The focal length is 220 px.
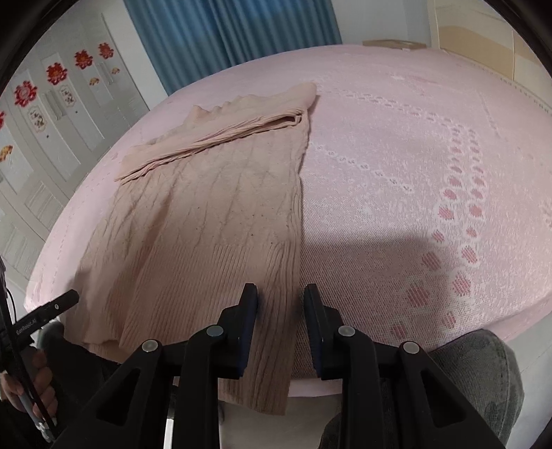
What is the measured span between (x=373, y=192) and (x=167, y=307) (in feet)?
0.628

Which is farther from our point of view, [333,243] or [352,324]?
[333,243]

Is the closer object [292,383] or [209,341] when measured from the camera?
[209,341]

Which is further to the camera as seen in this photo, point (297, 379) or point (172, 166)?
point (172, 166)

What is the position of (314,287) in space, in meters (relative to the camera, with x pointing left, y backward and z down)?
(-0.021, -0.113, 0.034)

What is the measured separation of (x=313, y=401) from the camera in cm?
9.4

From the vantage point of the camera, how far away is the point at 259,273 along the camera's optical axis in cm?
14.2

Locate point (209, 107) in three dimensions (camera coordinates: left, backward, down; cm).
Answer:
(18.3, -51.8, -32.4)

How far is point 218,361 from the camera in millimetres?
65

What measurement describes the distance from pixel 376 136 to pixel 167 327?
0.941ft

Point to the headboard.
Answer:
(486, 24)

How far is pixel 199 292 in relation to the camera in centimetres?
14.5

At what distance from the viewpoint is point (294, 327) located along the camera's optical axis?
116 millimetres

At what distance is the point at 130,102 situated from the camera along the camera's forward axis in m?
1.830

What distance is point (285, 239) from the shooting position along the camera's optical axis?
156 millimetres

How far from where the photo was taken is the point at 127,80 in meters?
1.719

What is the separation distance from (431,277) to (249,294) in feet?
0.379

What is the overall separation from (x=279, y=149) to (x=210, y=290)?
0.170 m

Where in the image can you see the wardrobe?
(48, 113)
